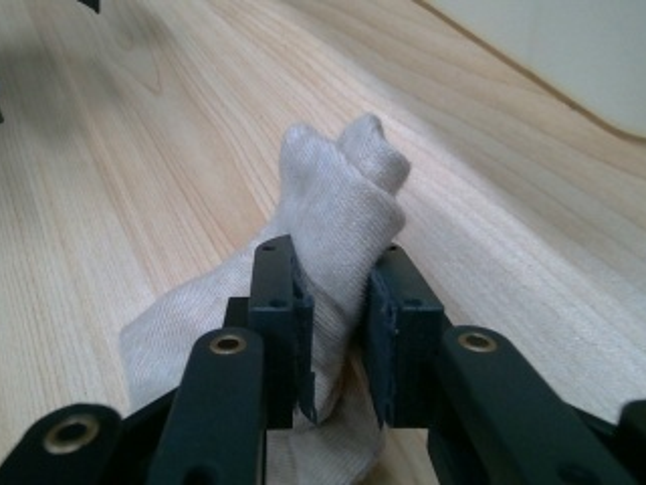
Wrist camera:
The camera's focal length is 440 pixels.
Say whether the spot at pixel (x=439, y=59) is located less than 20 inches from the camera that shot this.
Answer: yes
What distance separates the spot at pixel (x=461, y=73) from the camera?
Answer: 6.6 inches
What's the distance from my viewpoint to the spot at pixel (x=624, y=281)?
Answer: 4.7 inches
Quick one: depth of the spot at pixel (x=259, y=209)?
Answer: 6.2 inches
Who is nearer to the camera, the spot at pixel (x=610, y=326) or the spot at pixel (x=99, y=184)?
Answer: the spot at pixel (x=610, y=326)
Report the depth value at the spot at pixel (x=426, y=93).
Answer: 6.6 inches
